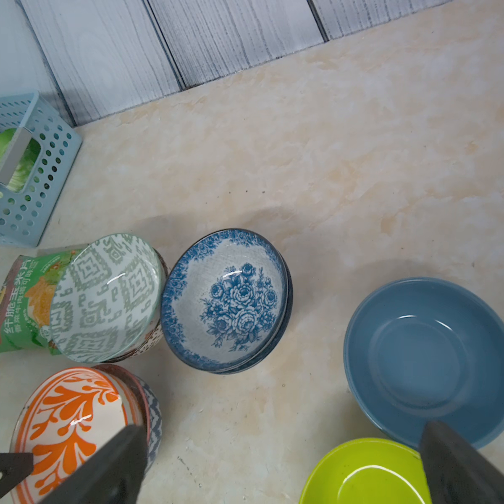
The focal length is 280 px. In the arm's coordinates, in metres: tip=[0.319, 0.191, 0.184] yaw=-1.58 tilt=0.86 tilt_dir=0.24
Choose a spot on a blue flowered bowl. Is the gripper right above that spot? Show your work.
Blue flowered bowl: at (224, 301)
Spot straight below the gripper: (336, 396)
Error right in the picture ~ -0.100 m
Error up in the picture ~ 0.079 m
Picture right, in the arm's axes = (cos(yaw), sin(yaw)) = (cos(-1.58), sin(-1.58)) = (-0.009, -1.000)
Picture up, in the arm's axes = (-sin(yaw), cos(yaw)) = (1.000, -0.009)
Move = error right * picture right + error up * picture up = -0.100 * (-0.009, -1.000) + 0.079 * (1.000, -0.009) = (0.080, 0.099) m
Target = tip + move = (0.319, 0.191) + (0.080, 0.099) = (0.399, 0.290) m
Distance to move = sqrt(0.080**2 + 0.099**2) = 0.127 m
Lined up (within 0.02 m)? 0.127 >= 0.02, so no
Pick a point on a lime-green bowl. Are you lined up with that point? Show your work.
Lime-green bowl: at (360, 476)
Spot straight below the gripper: (336, 396)
Error right in the picture ~ 0.015 m
Error up in the picture ~ -0.052 m
Picture right, in the arm's axes = (cos(yaw), sin(yaw)) = (cos(-1.58), sin(-1.58)) = (-0.009, -1.000)
Picture up, in the arm's axes = (-sin(yaw), cos(yaw)) = (1.000, -0.009)
Move = error right * picture right + error up * picture up = 0.015 * (-0.009, -1.000) + (-0.052) * (1.000, -0.009) = (-0.052, -0.015) m
Target = tip + move = (0.319, 0.191) + (-0.052, -0.015) = (0.267, 0.176) m
Distance to move = sqrt((-0.052)**2 + (-0.015)**2) = 0.054 m
Lined up (within 0.02 m)? 0.054 >= 0.02, so no
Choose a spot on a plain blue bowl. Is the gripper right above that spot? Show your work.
Plain blue bowl: at (431, 363)
Spot straight below the gripper: (336, 396)
Error right in the picture ~ 0.079 m
Error up in the picture ~ 0.026 m
Picture right, in the arm's axes = (cos(yaw), sin(yaw)) = (cos(-1.58), sin(-1.58)) = (-0.009, -1.000)
Picture up, in the arm's axes = (-sin(yaw), cos(yaw)) = (1.000, -0.009)
Move = error right * picture right + error up * picture up = 0.079 * (-0.009, -1.000) + 0.026 * (1.000, -0.009) = (0.025, -0.079) m
Target = tip + move = (0.319, 0.191) + (0.025, -0.079) = (0.344, 0.112) m
Distance to move = sqrt(0.025**2 + (-0.079)**2) = 0.083 m
Lined up (within 0.02 m)? 0.083 >= 0.02, so no
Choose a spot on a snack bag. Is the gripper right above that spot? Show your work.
Snack bag: at (19, 314)
Spot straight below the gripper: (336, 396)
Error right in the picture ~ -0.351 m
Error up in the picture ~ 0.076 m
Picture right, in the arm's axes = (cos(yaw), sin(yaw)) = (cos(-1.58), sin(-1.58)) = (-0.009, -1.000)
Picture up, in the arm's axes = (-sin(yaw), cos(yaw)) = (1.000, -0.009)
Move = error right * picture right + error up * picture up = -0.351 * (-0.009, -1.000) + 0.076 * (1.000, -0.009) = (0.079, 0.350) m
Target = tip + move = (0.319, 0.191) + (0.079, 0.350) = (0.398, 0.541) m
Distance to move = sqrt(0.079**2 + 0.350**2) = 0.359 m
Lined up (within 0.02 m)? 0.359 >= 0.02, so no
